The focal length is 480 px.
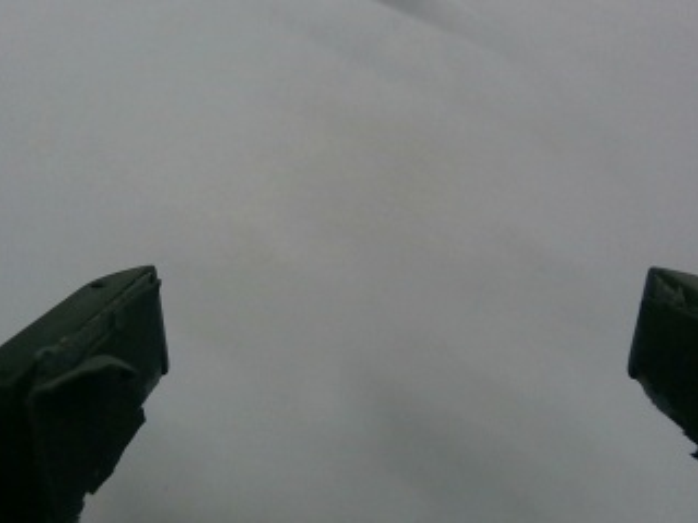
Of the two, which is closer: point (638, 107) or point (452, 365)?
point (452, 365)

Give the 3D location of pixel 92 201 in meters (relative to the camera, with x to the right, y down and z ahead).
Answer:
(-0.103, -0.024, 0.190)

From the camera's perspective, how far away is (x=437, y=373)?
163 mm

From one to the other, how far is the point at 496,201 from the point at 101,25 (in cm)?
20.7

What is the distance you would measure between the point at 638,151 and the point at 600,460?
0.432 feet

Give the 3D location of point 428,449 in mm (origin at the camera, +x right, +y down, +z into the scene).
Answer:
(26, 61, 153)

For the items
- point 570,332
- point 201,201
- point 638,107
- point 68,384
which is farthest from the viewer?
point 638,107

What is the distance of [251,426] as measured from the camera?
0.155 m

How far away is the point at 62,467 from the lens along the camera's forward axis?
6.2 cm

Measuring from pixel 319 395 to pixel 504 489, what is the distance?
0.216 ft

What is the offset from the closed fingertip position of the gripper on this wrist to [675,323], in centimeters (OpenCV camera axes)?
(4.4, 0.4, -3.6)

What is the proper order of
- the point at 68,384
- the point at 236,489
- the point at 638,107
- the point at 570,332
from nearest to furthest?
the point at 68,384
the point at 236,489
the point at 570,332
the point at 638,107

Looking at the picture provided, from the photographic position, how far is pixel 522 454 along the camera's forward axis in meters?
0.153

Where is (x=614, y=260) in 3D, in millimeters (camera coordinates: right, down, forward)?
(103, 0, 183)

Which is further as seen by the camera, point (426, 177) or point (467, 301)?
point (426, 177)

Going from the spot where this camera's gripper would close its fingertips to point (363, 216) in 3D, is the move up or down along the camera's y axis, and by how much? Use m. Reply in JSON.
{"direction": "up", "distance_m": 0.024}

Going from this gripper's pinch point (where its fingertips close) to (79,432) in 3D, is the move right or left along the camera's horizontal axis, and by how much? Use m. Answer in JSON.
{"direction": "left", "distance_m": 0.046}

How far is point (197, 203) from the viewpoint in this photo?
0.190 m

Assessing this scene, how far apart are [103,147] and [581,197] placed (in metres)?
0.201

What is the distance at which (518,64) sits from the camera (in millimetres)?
225

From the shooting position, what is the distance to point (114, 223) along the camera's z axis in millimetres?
186

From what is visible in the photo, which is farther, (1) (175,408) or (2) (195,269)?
(2) (195,269)

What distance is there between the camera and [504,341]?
16.9 cm

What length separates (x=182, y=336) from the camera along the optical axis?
0.550ft

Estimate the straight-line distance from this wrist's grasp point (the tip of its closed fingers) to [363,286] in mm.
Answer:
64

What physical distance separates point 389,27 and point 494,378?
17.4 centimetres

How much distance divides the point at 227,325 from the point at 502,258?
0.106 m
